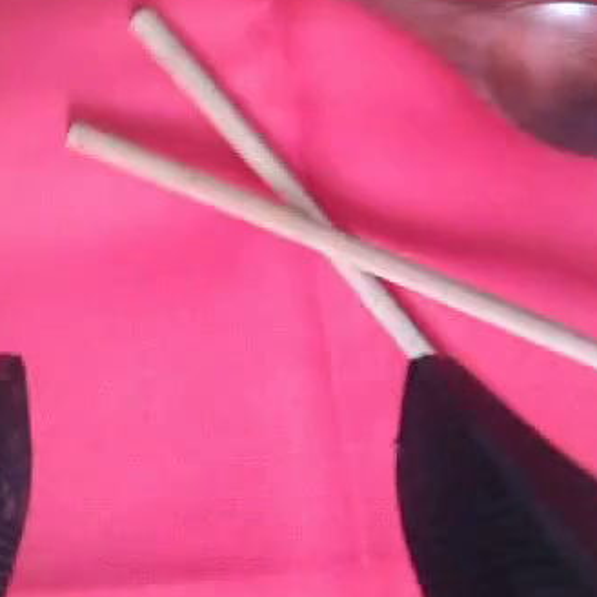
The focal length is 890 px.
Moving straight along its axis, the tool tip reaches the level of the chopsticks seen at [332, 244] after 11.3 centimeters.
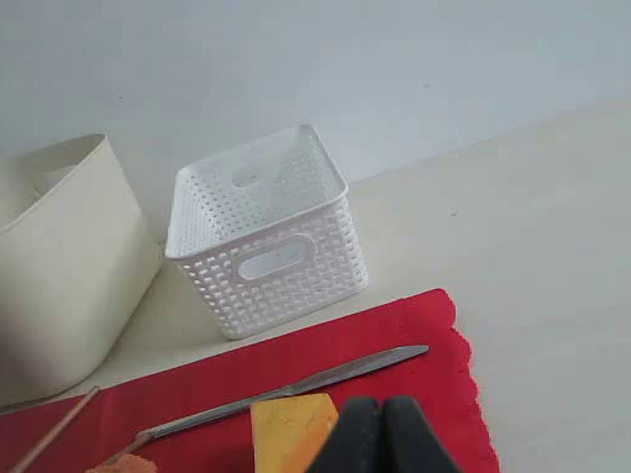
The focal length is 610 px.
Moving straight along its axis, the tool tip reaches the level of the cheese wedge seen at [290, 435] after 18.6 centimeters.
